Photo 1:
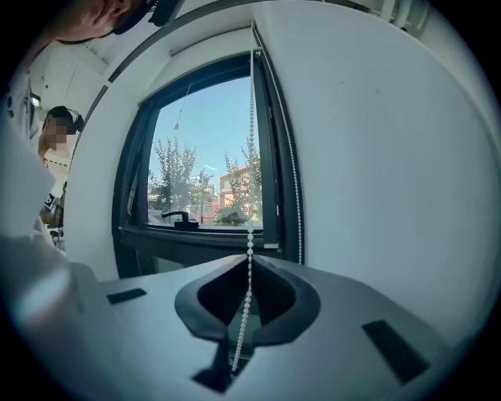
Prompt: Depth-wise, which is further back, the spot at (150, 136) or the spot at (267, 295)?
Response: The spot at (150, 136).

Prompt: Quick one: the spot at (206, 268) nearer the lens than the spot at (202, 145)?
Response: Yes.

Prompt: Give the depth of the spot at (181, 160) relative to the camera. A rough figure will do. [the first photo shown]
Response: 460 millimeters.

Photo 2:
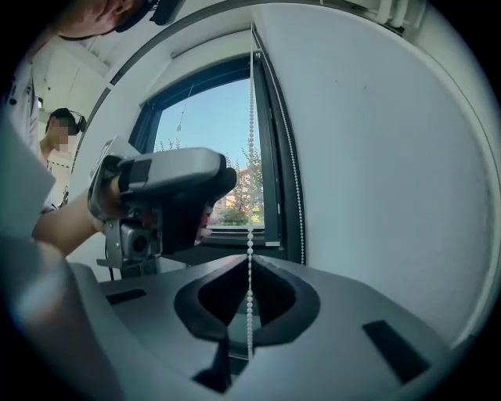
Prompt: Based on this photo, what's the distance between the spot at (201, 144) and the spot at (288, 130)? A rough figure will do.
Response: 370 millimeters.

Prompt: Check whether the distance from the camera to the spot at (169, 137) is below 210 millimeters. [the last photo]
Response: No.

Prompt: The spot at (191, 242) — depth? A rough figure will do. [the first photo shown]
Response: 293 millimeters.

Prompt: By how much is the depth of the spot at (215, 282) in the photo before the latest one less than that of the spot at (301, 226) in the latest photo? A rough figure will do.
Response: 158 millimeters.

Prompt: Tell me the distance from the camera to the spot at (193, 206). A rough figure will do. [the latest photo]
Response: 105 millimeters.

